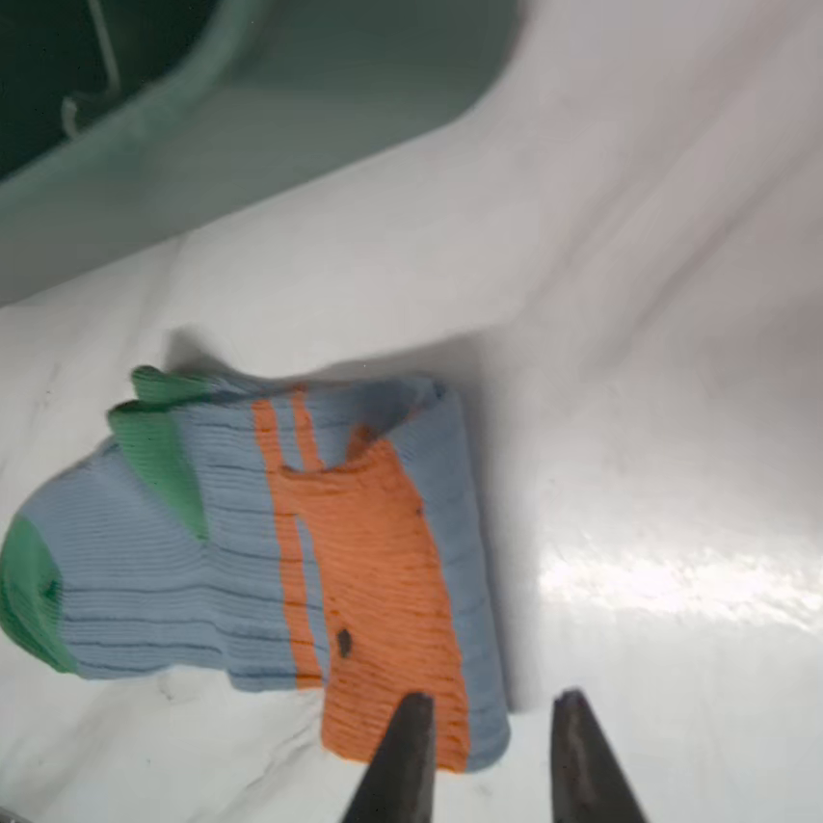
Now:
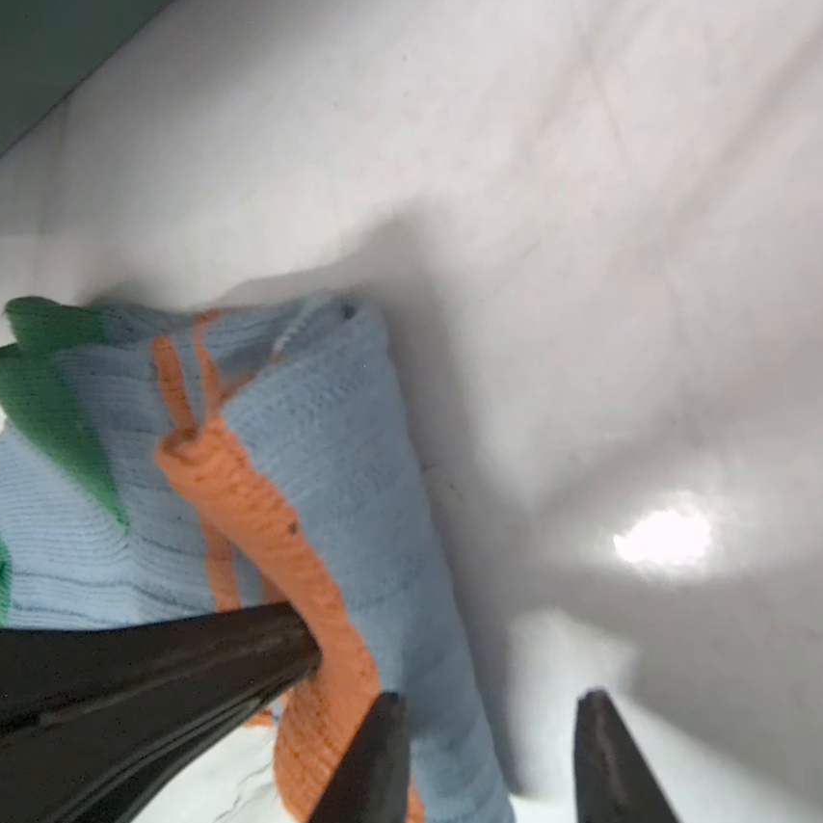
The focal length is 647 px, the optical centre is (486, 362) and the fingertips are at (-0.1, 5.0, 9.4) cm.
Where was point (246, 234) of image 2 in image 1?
[334, 333]
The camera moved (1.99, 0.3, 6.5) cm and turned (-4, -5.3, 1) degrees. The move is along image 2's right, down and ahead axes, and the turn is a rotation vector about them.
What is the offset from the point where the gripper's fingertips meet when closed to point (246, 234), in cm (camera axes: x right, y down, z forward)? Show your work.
Match in image 1: (334, 333)
Lens distortion: small
Without the rotation = (334, 333) rotated by (4, 5.3, -1) degrees = (394, 291)
Disparity in x = 394 - 246 = 148 px
Pixels from centre = 394 - 486 = -92 px
Depth = (focal length * move right - pixels from centre * move ahead) / disparity = (647 * 1.99 - (-92) * 6.5) / 148 = (1287.53 - (-598)) / 148 = 1885.53 / 148 = 12.7 cm
Right of the camera = (x - centre x) * depth / focal length = (246 - 486) * 12.7 / 647 = -4.7 cm
Down from the camera = (y - centre y) * depth / focal length = (234 - 362) * 12.7 / 647 = -2.5 cm
Offset = (right, down, depth) - fingertips = (-4.7, -2.5, 12.7) - (-0.1, 5.0, 9.4) = (-4.6, -7.5, 3.3) cm
Is that point where the fingertips would close? no
